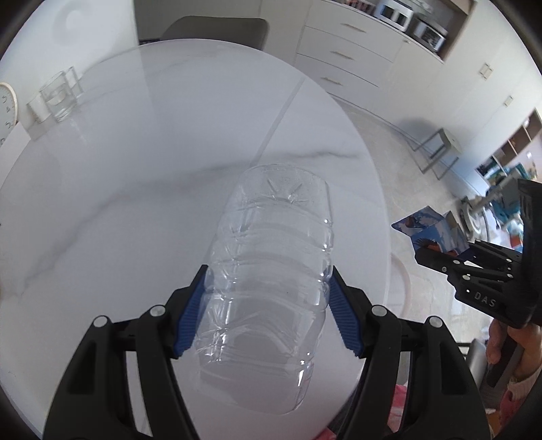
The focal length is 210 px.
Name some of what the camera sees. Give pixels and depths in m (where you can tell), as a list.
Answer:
- clear bottle (271,288)
- desk (101,203): 0.237 m

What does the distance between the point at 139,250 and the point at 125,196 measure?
0.284 ft

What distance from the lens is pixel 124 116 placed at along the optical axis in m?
0.308

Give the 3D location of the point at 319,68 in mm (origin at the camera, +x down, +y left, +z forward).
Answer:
(-1362, -469, 1460)

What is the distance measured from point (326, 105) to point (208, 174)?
309 mm

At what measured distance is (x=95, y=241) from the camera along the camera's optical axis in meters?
0.215

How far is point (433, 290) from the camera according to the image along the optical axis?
1088 mm

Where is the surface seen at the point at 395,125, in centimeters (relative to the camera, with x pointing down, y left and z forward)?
(-96.6, -130.0, 165.7)

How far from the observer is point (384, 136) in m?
1.614

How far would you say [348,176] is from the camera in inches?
12.65

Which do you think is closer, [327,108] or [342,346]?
[342,346]

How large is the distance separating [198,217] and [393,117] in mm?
2146

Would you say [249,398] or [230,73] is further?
[230,73]

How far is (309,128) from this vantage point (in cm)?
35.2

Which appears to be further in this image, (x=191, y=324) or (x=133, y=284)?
(x=133, y=284)

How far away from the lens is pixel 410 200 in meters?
1.350

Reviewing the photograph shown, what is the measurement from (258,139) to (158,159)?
163 mm

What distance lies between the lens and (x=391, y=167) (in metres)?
1.453
